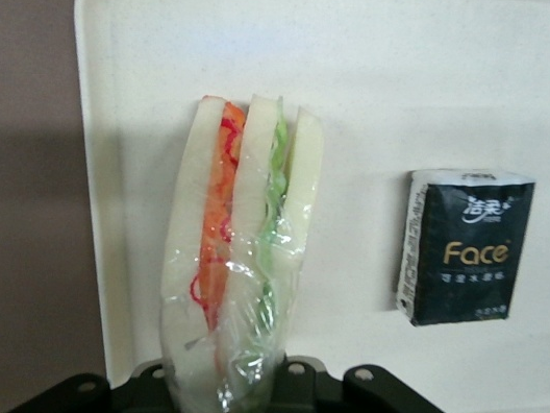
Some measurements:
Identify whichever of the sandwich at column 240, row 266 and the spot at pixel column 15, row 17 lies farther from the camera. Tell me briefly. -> I think the spot at pixel column 15, row 17.
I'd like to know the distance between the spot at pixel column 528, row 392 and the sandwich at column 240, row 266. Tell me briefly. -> It's about 24.8 centimeters.
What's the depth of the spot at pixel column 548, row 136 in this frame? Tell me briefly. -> I'd estimate 21.3 centimeters.
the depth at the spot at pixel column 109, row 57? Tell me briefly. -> It's 17.4 centimeters away.
